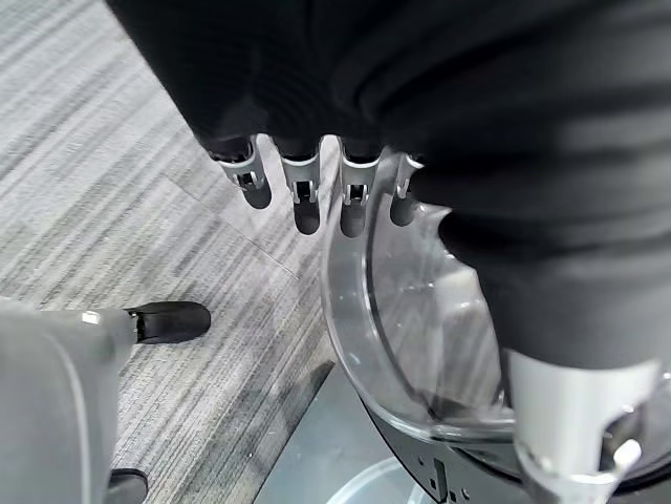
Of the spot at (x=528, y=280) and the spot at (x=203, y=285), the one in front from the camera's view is the spot at (x=528, y=280).
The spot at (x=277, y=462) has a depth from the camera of 56.0 cm.
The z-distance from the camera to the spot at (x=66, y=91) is 47.8 cm.
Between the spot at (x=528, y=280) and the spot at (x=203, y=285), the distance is 55.7 cm.
